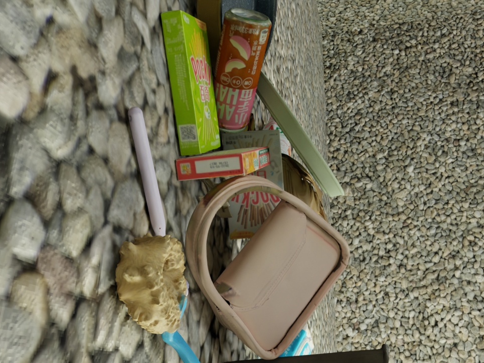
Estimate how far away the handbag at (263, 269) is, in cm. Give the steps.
Edges: (195, 207), (316, 307)
Actual size ≈ 19.5 cm
Size in pixels = √((316 − 195)² + (307 − 207)²) = 157 px
Focal length ≈ 460 px
Depth = focal length × actual size / size in pixels = 460 × 19.5 / 157 = 57.1 cm
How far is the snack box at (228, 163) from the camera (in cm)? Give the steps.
Edges: (175, 169), (269, 158)
Actual size ≈ 11.6 cm
Size in pixels = √((269 − 175)² + (169 − 158)²) = 95 px
Depth = focal length × actual size / size in pixels = 460 × 11.6 / 95 = 56.2 cm
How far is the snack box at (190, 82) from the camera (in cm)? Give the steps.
Edges: (179, 10), (199, 154)
Actual size ≈ 17.1 cm
Size in pixels = √((199 − 179)² + (154 − 10)²) = 145 px
Depth = focal length × actual size / size in pixels = 460 × 17.1 / 145 = 54.2 cm
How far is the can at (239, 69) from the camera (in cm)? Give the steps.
Edges: (249, 9), (227, 131)
Actual size ≈ 15.7 cm
Size in pixels = √((249 − 227)² + (131 − 9)²) = 124 px
Depth = focal length × actual size / size in pixels = 460 × 15.7 / 124 = 58.2 cm
